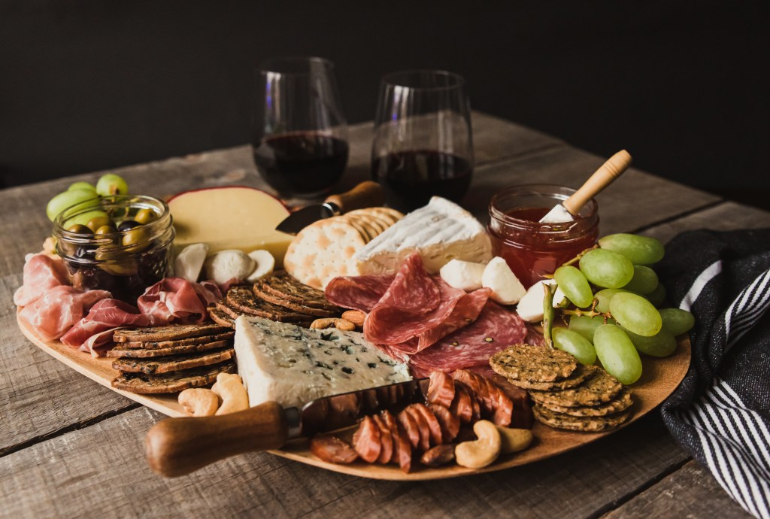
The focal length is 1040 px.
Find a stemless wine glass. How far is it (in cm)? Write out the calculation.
Position in the image: (299, 126)
Opposite edges: (295, 59), (304, 197)
Apparent size = √((304 − 295)² + (197 − 59)²) = 138 px
Physical size ≈ 12.0 cm
Depth = focal length × physical size / apparent size = 1040 × 12.0 / 138 = 90.4 cm
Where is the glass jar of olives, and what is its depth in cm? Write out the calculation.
Position in the image: (116, 244)
Opposite edges: (56, 242), (170, 244)
Apparent size = √((170 − 56)² + (244 − 242)²) = 114 px
Physical size ≈ 7.9 cm
Depth = focal length × physical size / apparent size = 1040 × 7.9 / 114 = 72.1 cm
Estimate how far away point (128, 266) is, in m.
0.720
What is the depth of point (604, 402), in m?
0.608
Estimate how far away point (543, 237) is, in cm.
73.1
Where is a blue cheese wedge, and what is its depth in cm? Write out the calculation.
Position in the image: (307, 362)
Opposite edges: (236, 356), (407, 371)
Apparent size = √((407 − 236)² + (371 − 356)²) = 172 px
Physical size ≈ 10.5 cm
Depth = focal length × physical size / apparent size = 1040 × 10.5 / 172 = 63.5 cm
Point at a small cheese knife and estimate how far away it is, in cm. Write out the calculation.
Position in the image: (265, 427)
Opposite edges: (147, 455), (426, 388)
Apparent size = √((426 − 147)² + (455 − 388)²) = 287 px
Physical size ≈ 15.6 cm
Depth = focal length × physical size / apparent size = 1040 × 15.6 / 287 = 56.5 cm
